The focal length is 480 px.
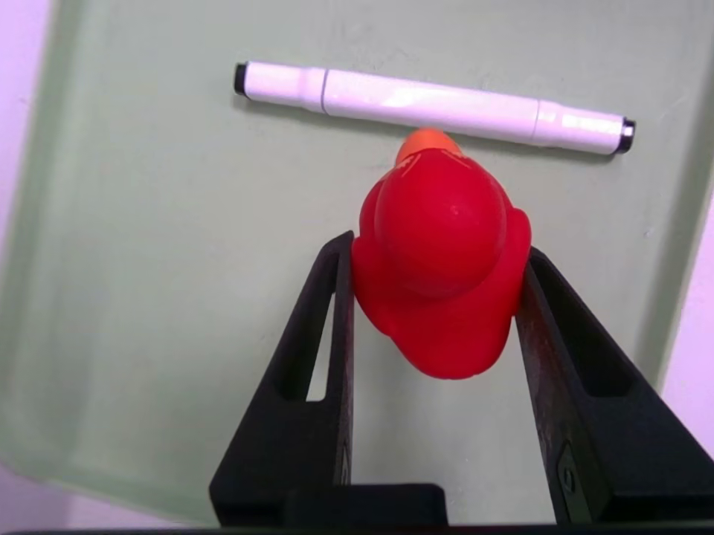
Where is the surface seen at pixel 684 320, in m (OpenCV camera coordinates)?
(0.127, 0.021, 0.175)

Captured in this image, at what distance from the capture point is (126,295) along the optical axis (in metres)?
0.214

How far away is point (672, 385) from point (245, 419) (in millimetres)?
174

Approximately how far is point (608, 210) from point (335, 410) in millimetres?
151

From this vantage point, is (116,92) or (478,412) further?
(116,92)

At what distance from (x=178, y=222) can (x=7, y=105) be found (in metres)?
0.097

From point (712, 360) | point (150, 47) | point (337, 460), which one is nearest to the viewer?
point (337, 460)

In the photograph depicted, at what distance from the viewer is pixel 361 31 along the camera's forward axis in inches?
7.64

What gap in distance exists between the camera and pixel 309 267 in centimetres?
19.9

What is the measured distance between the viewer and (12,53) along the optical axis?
22.4cm

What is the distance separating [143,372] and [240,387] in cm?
4.4

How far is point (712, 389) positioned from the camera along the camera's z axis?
0.174 m

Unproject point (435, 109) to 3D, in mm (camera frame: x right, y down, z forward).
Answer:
(29, -58, 175)

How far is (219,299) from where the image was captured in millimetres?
206

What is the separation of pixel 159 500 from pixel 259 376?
0.069 meters

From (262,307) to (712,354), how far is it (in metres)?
0.179

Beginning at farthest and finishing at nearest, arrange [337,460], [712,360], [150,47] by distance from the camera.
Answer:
[150,47], [712,360], [337,460]

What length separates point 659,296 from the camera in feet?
0.574

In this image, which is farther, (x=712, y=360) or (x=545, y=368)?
(x=712, y=360)

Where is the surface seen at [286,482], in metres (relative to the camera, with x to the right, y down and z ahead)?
(-0.009, 0.029, 0.065)

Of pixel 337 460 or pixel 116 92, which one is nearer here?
pixel 337 460

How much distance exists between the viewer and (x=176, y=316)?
0.210 m

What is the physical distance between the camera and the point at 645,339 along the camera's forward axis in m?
0.176
